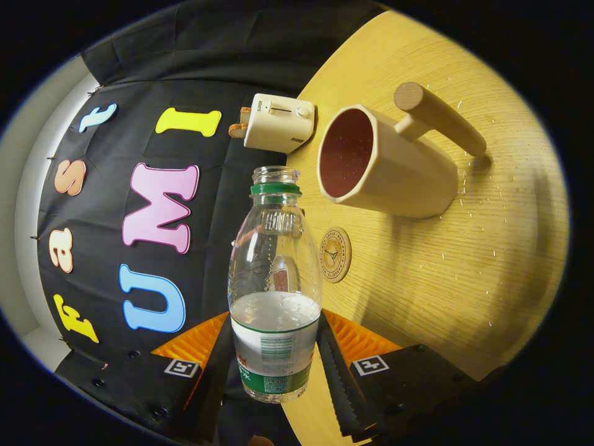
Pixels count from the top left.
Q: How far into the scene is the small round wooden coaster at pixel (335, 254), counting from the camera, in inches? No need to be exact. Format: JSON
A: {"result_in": 13}
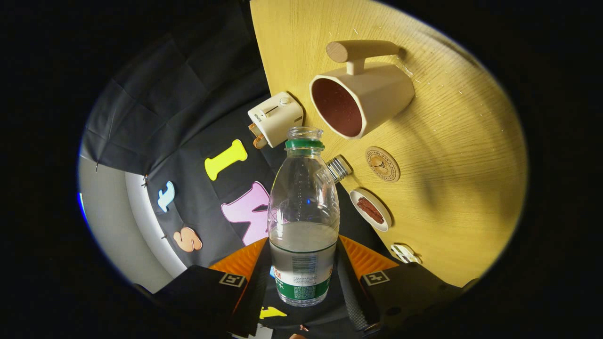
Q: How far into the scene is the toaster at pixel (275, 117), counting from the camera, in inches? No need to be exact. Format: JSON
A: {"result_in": 18}
